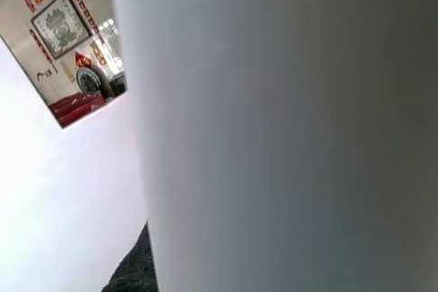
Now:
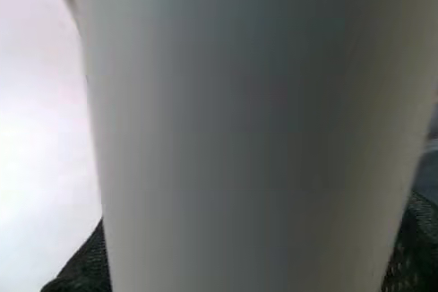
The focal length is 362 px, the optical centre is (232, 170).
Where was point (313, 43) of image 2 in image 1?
out of view
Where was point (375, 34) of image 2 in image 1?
out of view
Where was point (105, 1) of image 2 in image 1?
out of view
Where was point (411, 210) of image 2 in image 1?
on the gripper
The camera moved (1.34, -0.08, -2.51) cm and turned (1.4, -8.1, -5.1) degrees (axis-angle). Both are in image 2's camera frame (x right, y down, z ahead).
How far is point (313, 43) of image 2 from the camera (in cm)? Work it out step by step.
Same point in image 1: out of view, so can't triangulate
Depth ≈ 5.0 cm
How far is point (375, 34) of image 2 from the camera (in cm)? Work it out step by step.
Same point in image 1: out of view, so can't triangulate
Depth ≈ 5.1 cm
